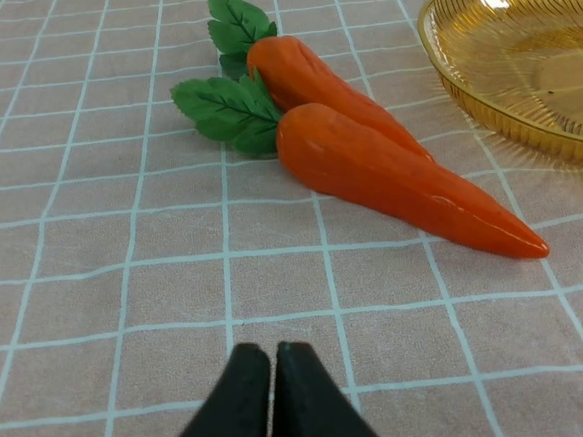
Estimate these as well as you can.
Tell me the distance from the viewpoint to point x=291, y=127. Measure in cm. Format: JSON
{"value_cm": 33.0}
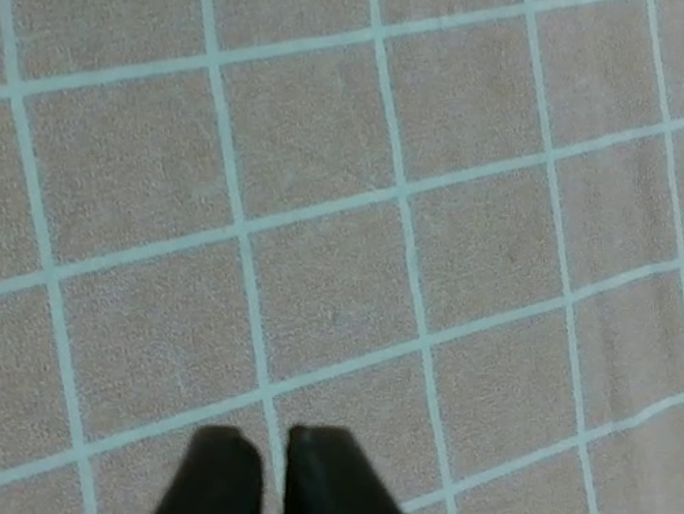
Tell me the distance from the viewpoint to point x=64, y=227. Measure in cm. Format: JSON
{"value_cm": 25.6}
